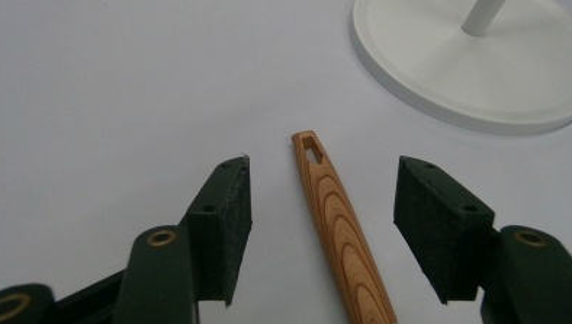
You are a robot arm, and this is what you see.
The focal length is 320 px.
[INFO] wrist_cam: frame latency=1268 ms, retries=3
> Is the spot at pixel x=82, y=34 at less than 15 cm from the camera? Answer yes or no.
no
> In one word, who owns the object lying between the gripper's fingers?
Unknown.
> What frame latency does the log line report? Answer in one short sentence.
The reported frame latency is 1268 ms.
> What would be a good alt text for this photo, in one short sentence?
Two dark gripper fingers on either side of a wooden handle on a white surface.
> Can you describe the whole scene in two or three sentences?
A wooden handle with visible grain and a hole near its end lies on a plain white surface, between two dark gripper fingers. A round white base with a post rising from it stands at the upper right.
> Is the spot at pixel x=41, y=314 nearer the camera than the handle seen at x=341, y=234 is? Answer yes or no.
yes
